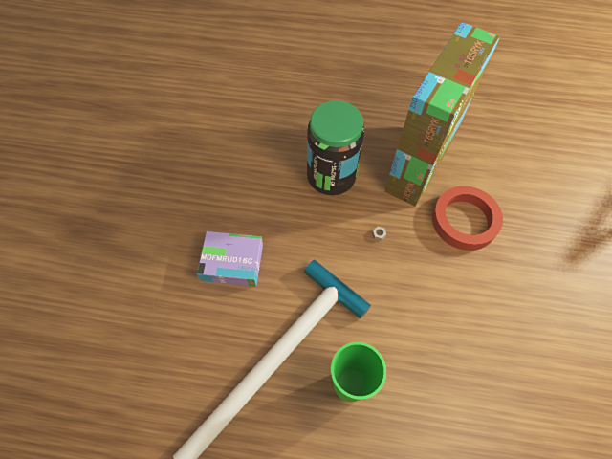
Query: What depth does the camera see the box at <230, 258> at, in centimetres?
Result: about 69.9 cm
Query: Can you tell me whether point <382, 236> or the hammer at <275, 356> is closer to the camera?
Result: the hammer at <275, 356>
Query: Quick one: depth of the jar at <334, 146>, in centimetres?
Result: about 66.7 cm
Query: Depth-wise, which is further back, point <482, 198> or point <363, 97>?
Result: point <363, 97>
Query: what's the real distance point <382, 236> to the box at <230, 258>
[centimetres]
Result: about 24.3 cm
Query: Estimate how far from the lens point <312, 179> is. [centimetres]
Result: about 76.6 cm
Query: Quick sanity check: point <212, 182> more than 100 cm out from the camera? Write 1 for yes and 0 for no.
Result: 0
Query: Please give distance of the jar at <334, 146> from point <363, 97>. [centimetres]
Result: about 26.9 cm
